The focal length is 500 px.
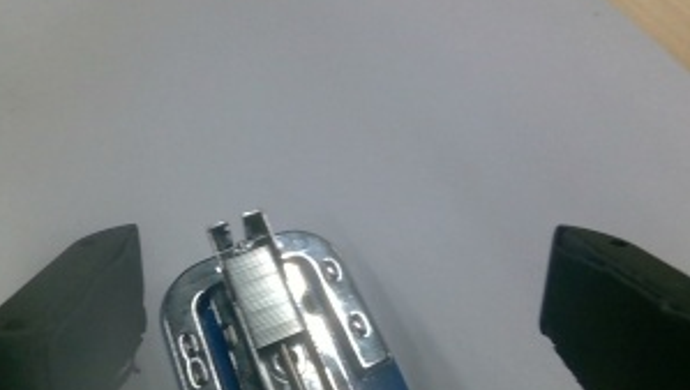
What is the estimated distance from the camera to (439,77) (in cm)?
20.8

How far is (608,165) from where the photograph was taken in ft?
0.62

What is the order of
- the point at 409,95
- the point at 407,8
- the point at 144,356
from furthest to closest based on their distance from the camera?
the point at 407,8 > the point at 409,95 > the point at 144,356

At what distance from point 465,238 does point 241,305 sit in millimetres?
84

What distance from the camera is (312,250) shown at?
5.66 inches

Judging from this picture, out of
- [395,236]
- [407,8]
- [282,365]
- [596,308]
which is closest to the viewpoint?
[596,308]

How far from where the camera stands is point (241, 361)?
0.392 feet

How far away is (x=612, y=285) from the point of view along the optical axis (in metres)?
0.08

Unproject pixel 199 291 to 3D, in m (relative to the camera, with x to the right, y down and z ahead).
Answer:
(-0.041, 0.027, 0.135)

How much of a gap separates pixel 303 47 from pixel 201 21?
4.7 cm

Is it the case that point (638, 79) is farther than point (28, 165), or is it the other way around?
point (638, 79)

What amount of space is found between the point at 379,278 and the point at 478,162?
5.9 cm

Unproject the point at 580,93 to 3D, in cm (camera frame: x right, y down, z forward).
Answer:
(9.2, -4.0, 20.8)

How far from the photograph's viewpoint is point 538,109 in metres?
0.20

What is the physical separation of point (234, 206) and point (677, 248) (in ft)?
0.48

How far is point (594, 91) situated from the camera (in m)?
0.21

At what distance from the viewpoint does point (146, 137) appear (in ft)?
0.60

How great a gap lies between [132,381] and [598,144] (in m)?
0.18

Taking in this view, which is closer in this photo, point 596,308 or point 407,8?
point 596,308

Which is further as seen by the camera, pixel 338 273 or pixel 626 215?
pixel 626 215

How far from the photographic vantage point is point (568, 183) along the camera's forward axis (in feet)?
0.61

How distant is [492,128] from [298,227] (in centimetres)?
8.4

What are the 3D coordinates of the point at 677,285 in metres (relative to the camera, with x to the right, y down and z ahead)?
(0.048, 0.013, 0.077)
